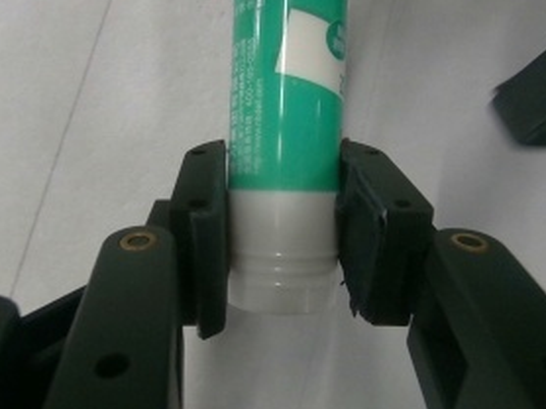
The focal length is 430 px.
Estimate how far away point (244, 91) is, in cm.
8.0
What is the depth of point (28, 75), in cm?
13.7
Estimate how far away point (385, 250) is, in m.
0.07
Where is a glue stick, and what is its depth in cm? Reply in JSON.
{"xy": [289, 14], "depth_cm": 7.6}
